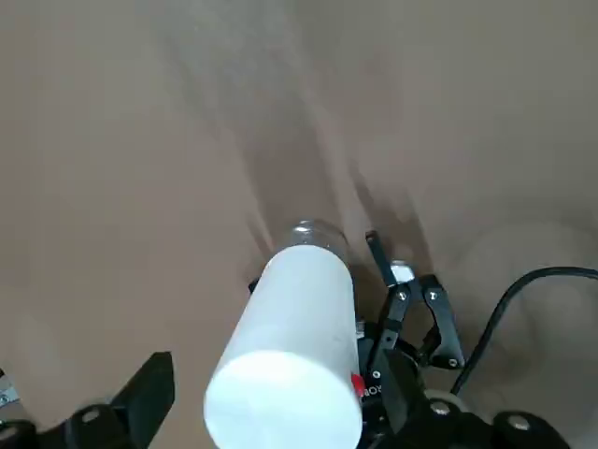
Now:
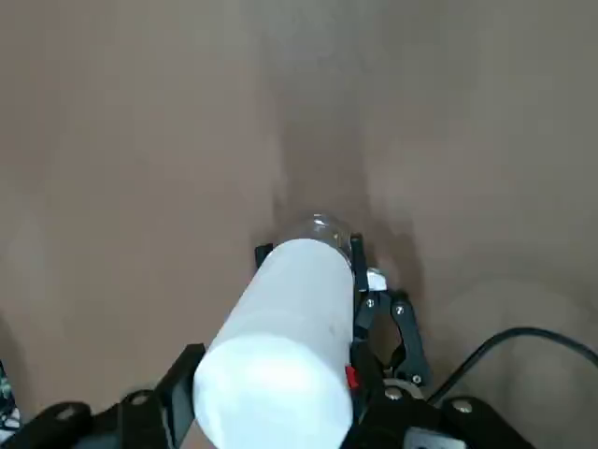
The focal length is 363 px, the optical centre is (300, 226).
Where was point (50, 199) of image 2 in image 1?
[42, 292]
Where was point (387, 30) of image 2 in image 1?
[298, 32]
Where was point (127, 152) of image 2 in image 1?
[98, 224]
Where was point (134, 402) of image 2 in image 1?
on the gripper
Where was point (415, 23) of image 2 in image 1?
[322, 17]
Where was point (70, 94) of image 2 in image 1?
[26, 189]
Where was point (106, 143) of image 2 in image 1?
[76, 223]
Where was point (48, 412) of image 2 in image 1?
on the gripper
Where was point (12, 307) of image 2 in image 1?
[40, 405]
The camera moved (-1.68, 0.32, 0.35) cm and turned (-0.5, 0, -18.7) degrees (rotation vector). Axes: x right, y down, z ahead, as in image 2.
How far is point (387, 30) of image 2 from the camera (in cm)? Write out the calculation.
Match in image 1: (298, 32)
Lens distortion: small
Without the rotation = (298, 32) rotated by (0.5, 0, 18.7) degrees = (361, 38)
Shift in x = 361 - 387 = -26 px
Pixels from centre = 361 - 300 = 61 px
Depth = (focal length * move right - pixels from centre * move ahead) / shift = (363 * (-1.68) - 61 * 0.35) / (-26) = (-609.84 - 21.35) / (-26) = -631.19 / (-26) = 24.3 cm
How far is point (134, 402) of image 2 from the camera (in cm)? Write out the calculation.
Match in image 1: it moves with the camera, so can't triangulate
Depth by eye ≈ 10.1 cm
